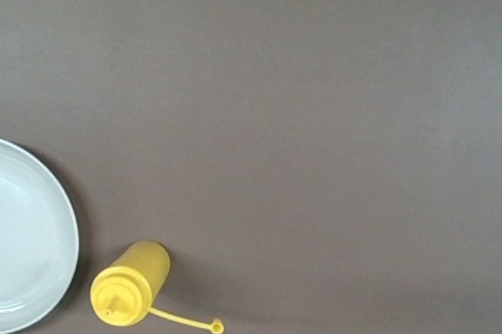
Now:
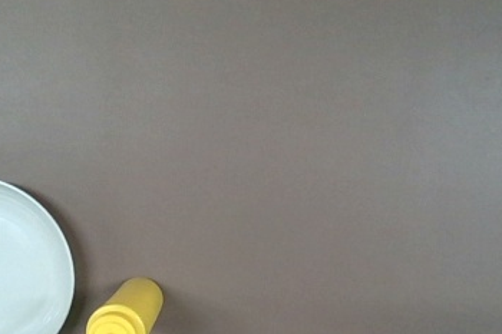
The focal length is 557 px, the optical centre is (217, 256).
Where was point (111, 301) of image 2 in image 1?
[116, 263]
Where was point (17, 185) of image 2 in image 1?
[20, 144]
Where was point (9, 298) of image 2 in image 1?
[12, 262]
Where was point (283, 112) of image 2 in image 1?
[296, 67]
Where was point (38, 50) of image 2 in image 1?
[39, 1]
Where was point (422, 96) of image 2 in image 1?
[444, 50]
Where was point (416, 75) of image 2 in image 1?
[438, 27]
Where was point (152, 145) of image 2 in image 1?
[159, 102]
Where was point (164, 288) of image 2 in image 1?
[171, 251]
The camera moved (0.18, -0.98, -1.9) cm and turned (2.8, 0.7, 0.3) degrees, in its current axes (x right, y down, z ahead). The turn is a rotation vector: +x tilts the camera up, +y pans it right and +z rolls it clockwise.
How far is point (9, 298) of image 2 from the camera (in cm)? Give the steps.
Match in image 1: (12, 262)
Lens distortion: small
Corrected for the turn = (12, 262) rotated by (-2.8, -0.7, -0.3) degrees = (4, 290)
Disparity in y = 290 − 298 = -8 px, too small to triangulate
Depth ≈ 57.5 cm
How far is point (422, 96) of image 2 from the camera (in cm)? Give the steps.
Match in image 1: (444, 50)
Lens distortion: small
Corrected for the turn = (444, 50) rotated by (-2.8, -0.7, -0.3) degrees = (431, 80)
Disparity in y = 80 − 96 = -16 px
Pixels from centre = 80 − 256 = -176 px
Depth = (focal length × move down − pixels from centre × move ahead) / disparity = (557 × (-0.98) − (-176) × (-1.9)) / (-16) = (-545.86 − 334.4) / (-16) = -880.26 / (-16) = 55.0 cm
